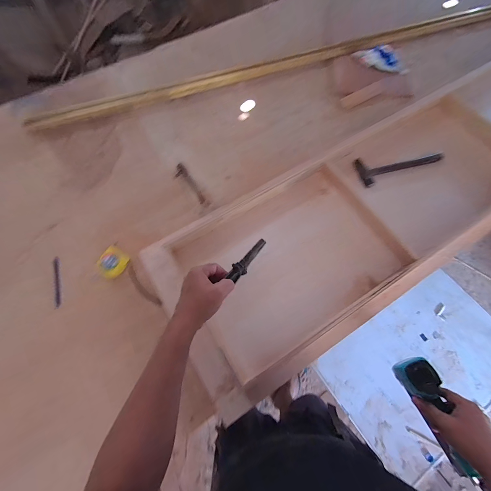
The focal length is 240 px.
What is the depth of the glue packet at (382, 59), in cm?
84.9
